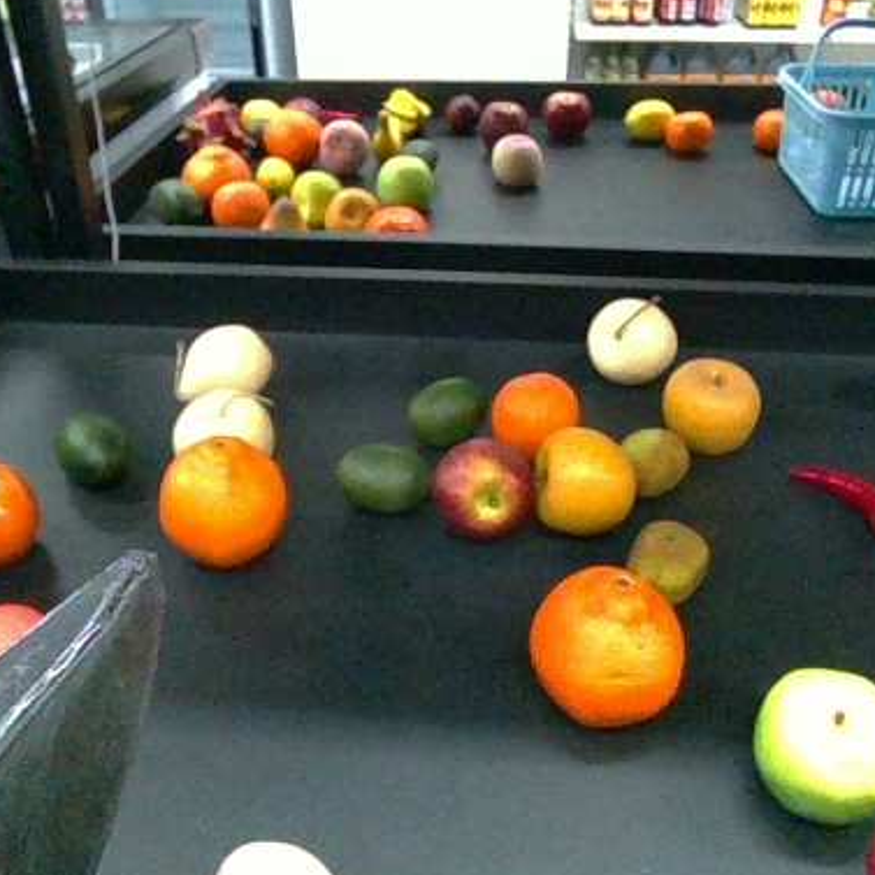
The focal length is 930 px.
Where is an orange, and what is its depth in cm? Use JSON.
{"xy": [606, 644], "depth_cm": 56.2}
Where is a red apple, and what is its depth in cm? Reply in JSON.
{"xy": [483, 493], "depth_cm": 72.0}
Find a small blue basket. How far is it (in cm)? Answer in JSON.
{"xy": [859, 161], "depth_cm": 139.6}
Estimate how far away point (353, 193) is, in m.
1.281
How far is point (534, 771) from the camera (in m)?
0.569
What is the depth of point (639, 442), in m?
0.808
